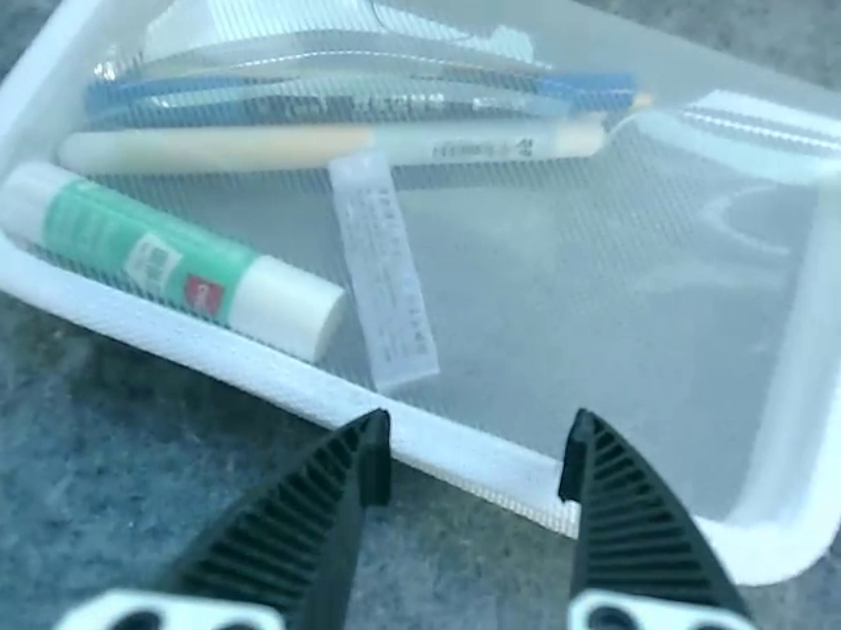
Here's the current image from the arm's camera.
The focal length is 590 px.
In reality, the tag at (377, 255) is 1.7 cm wide.
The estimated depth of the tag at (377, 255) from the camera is 16.3 cm.
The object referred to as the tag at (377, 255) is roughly 6.7 cm long.
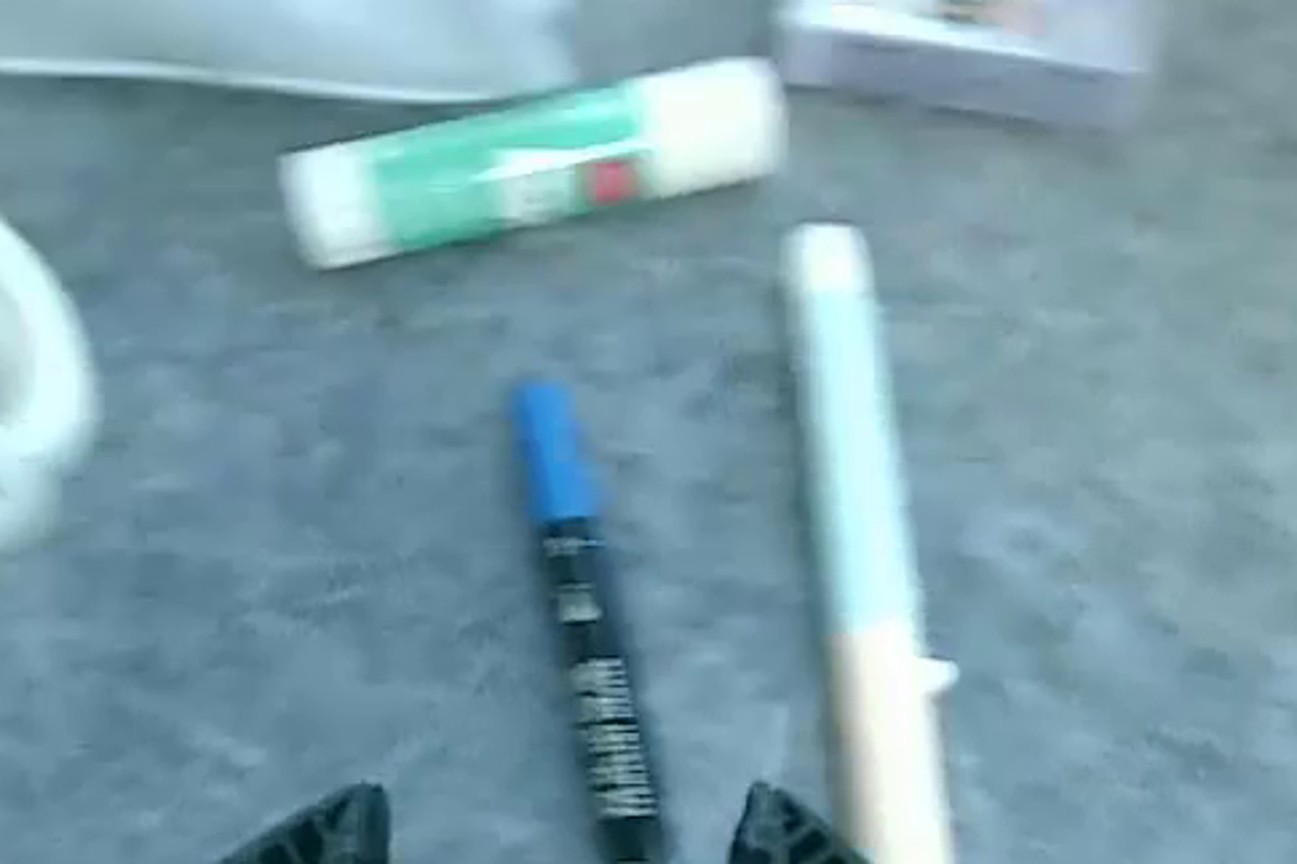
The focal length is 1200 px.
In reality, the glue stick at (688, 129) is 2.0 cm wide.
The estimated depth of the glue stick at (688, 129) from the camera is 20.3 cm.
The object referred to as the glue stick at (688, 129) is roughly 8.7 cm long.
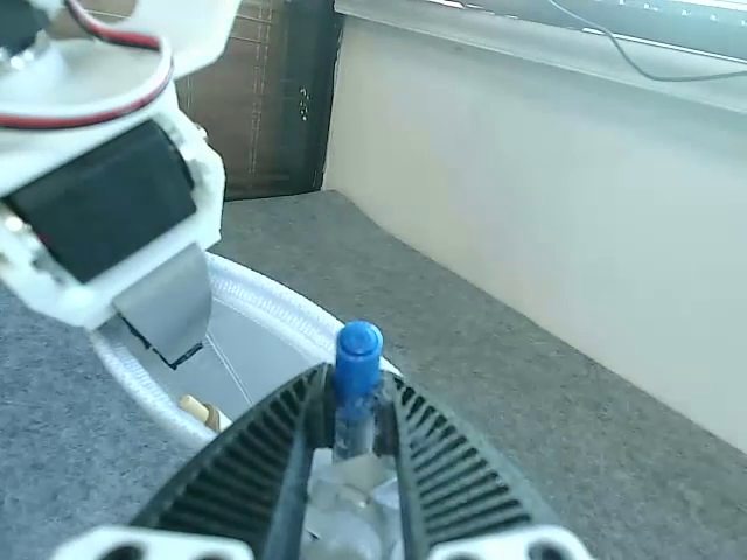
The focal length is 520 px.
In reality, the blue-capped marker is 1.0 cm wide.
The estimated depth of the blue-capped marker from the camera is 11.7 cm.
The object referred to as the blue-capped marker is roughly 3.1 cm long.
